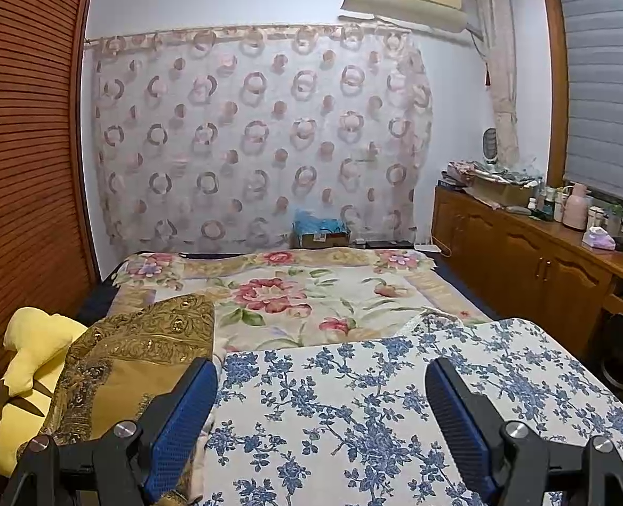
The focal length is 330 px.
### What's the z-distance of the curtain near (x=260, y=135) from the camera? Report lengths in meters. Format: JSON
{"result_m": 1.886}

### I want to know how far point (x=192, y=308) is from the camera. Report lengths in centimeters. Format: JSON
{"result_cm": 38.3}

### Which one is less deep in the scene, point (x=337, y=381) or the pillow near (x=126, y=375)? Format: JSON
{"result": "pillow near (x=126, y=375)"}

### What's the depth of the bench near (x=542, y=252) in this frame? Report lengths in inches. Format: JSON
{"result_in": 49.8}

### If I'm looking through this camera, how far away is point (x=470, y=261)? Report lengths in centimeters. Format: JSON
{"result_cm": 184.8}

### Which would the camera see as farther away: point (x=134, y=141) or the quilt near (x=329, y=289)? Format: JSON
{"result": "point (x=134, y=141)"}

